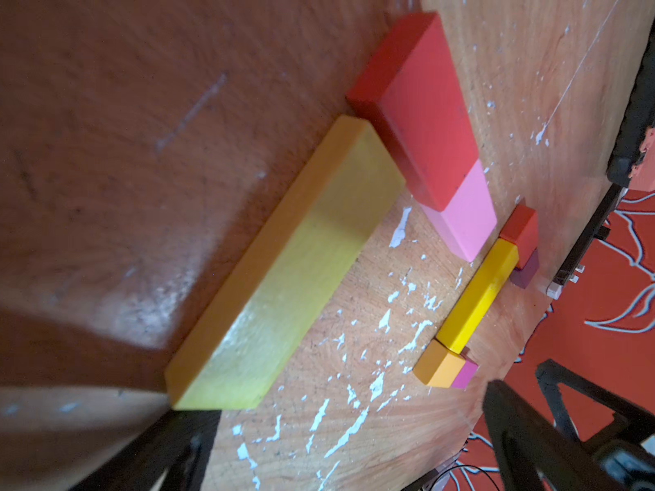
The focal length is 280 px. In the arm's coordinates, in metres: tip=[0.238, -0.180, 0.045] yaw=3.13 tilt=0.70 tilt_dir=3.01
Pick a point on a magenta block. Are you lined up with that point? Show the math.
Magenta block: pixel (464, 224)
Where the gripper would land if it went straight down: (302, 338)
Offset right in the image ≈ 0.086 m
Offset up in the image ≈ 0.027 m
Image right, in the arm's axes = (cos(yaw), sin(yaw)) = (cos(3.13), sin(3.13)) = (-1.000, 0.012)
Image up, in the arm's axes = (-sin(yaw), cos(yaw)) = (-0.012, -1.000)
Move = offset right × image right + offset up × image up = 0.086 × (-1.000, 0.012) + 0.027 × (-0.012, -1.000) = (-0.086, -0.026) m
Target = tip + move = (0.238, -0.180) + (-0.086, -0.026) = (0.152, -0.206) m
Distance to move = √((-0.086)² + (-0.026)²) = 0.090 m
Lined up (within 0.02 m)? 0.090 ≥ 0.02, so no
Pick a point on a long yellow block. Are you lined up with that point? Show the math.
Long yellow block: pixel (235, 352)
Where the gripper would land if it went straight down: (302, 338)
Offset right in the image ≈ -0.027 m
Offset up in the image ≈ 0.028 m, after correcting for the viewing angle (in raw pixels, the point is below the landing spot)
Image right, in the arm's axes = (cos(yaw), sin(yaw)) = (cos(3.13), sin(3.13)) = (-1.000, 0.012)
Image up, in the arm's axes = (-sin(yaw), cos(yaw)) = (-0.012, -1.000)
Move = offset right × image right + offset up × image up = -0.027 × (-1.000, 0.012) + 0.028 × (-0.012, -1.000) = (0.027, -0.028) m
Target = tip + move = (0.238, -0.180) + (0.027, -0.028) = (0.265, -0.208) m
Distance to move = √(0.027² + (-0.028)²) = 0.039 m
Lined up (within 0.02 m)? 0.039 ≥ 0.02, so no
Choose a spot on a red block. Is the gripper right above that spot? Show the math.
Red block: pixel (405, 94)
Where the gripper would land if it went straight down: (302, 338)
Offset right in the image ≈ 0.035 m
Offset up in the image ≈ 0.084 m
Image right, in the arm's axes = (cos(yaw), sin(yaw)) = (cos(3.13), sin(3.13)) = (-1.000, 0.012)
Image up, in the arm's axes = (-sin(yaw), cos(yaw)) = (-0.012, -1.000)
Move = offset right × image right + offset up × image up = 0.035 × (-1.000, 0.012) + 0.084 × (-0.012, -1.000) = (-0.036, -0.084) m
Target = tip + move = (0.238, -0.180) + (-0.036, -0.084) = (0.202, -0.264) m
Distance to move = √((-0.036)² + (-0.084)²) = 0.091 m
Lined up (within 0.02 m)? 0.091 ≥ 0.02, so no
